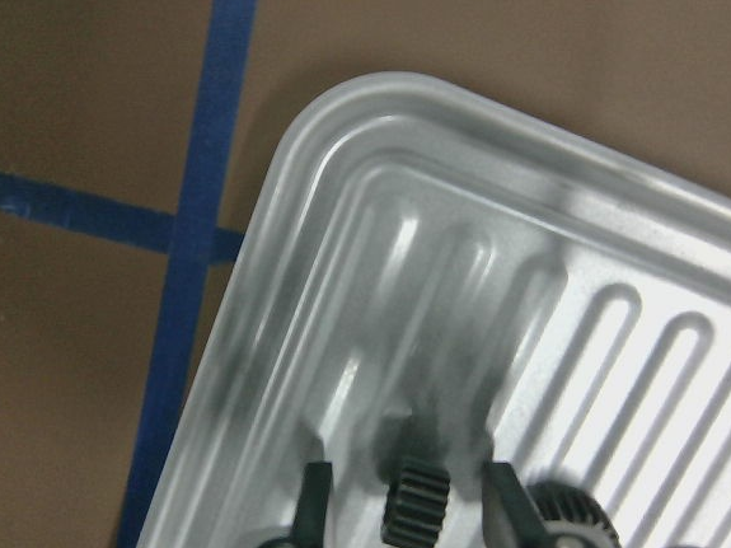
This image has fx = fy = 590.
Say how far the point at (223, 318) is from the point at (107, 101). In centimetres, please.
Looks like 5.8 centimetres.
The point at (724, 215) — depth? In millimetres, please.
141 millimetres or so.
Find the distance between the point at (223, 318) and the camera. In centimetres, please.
About 14.2 centimetres from the camera.
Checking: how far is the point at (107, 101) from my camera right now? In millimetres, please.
Its depth is about 141 millimetres.
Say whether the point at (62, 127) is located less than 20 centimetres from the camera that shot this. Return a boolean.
true
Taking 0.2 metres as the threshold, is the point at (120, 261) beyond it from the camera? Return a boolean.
false
